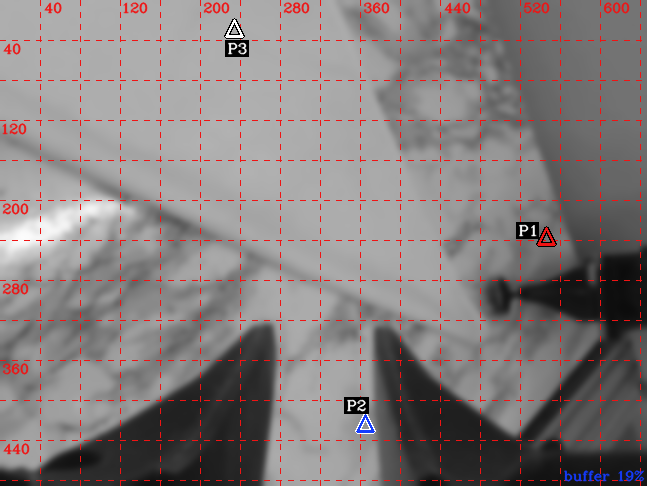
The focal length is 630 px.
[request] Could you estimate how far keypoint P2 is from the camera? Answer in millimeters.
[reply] 496
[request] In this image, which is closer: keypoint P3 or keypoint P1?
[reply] keypoint P3
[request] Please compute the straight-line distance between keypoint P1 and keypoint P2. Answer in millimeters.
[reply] 338
